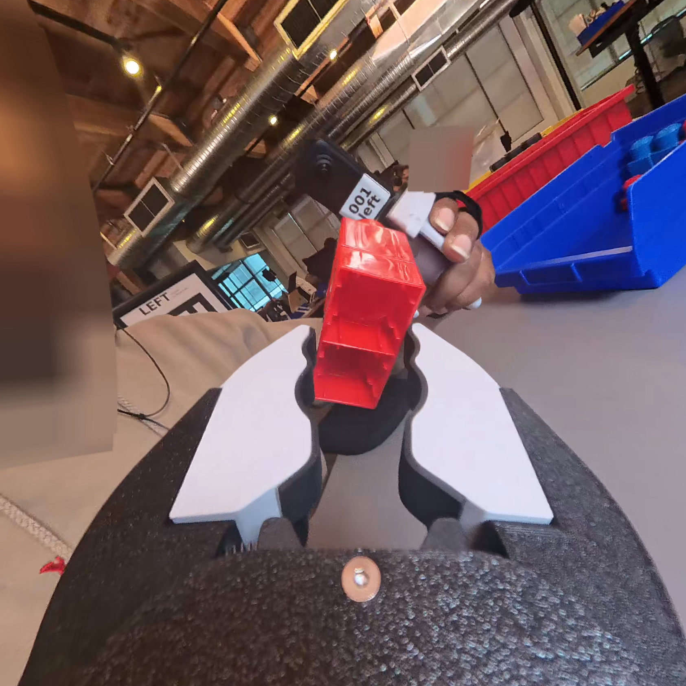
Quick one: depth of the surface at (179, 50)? roughly 326.5 centimeters
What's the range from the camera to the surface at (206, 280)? roughly 85.9 centimeters
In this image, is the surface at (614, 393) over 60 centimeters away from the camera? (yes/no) no
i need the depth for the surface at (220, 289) roughly 87.4 centimeters
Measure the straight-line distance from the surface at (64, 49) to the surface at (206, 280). roughly 329.7 centimeters
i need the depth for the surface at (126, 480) roughly 7.0 centimeters
